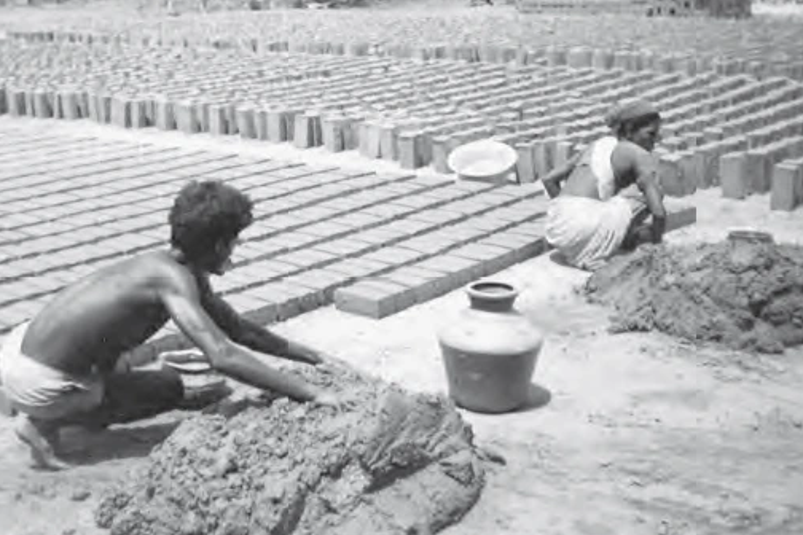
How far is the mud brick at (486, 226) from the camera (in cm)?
532.4
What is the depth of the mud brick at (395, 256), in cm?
484.4
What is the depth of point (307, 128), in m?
7.680
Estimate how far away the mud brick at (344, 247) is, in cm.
498.6
